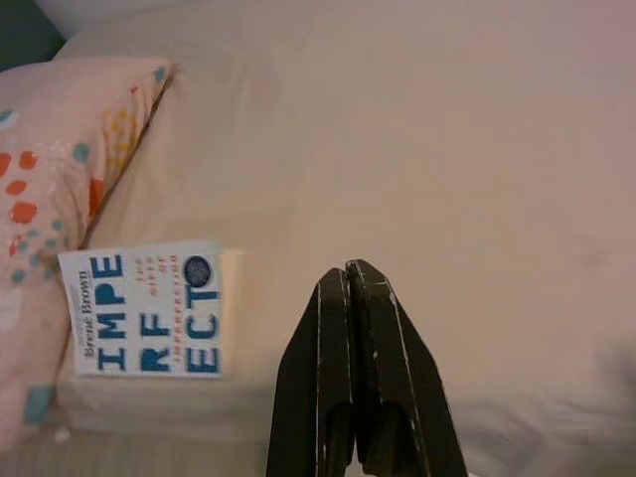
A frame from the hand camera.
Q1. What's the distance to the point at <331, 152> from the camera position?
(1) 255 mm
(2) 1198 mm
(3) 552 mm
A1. (3)

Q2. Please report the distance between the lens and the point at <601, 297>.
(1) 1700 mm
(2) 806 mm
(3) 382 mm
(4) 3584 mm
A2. (3)

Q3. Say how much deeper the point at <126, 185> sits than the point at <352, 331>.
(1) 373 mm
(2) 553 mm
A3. (2)

